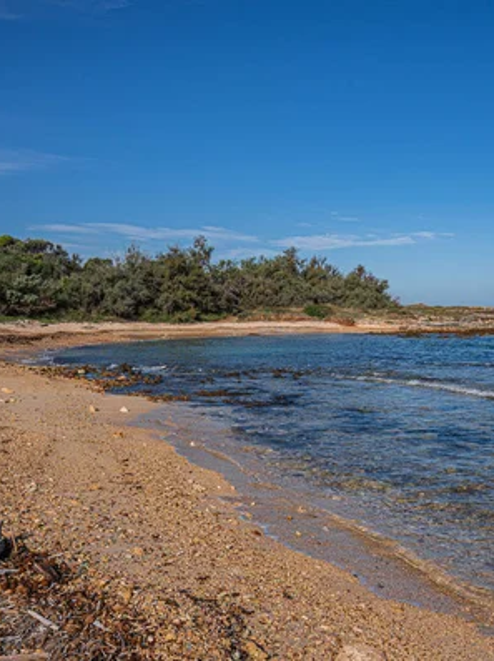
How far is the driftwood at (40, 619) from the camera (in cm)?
359.7
